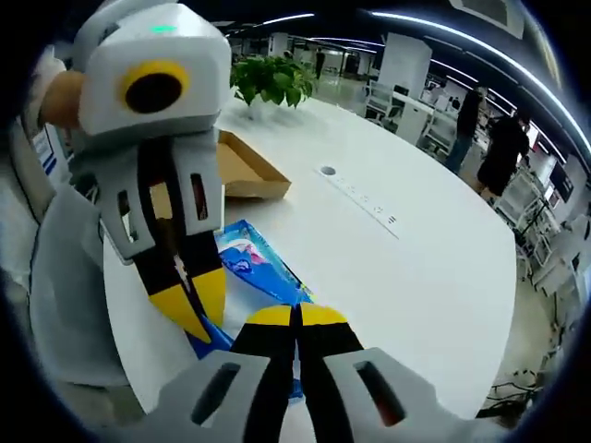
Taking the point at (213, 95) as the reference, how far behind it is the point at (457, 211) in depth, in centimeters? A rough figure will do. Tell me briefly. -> About 39cm.
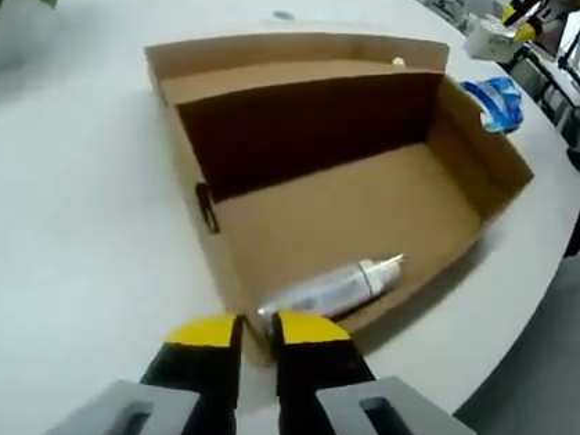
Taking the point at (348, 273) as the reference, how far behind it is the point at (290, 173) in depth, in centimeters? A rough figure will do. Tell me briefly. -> About 7cm.
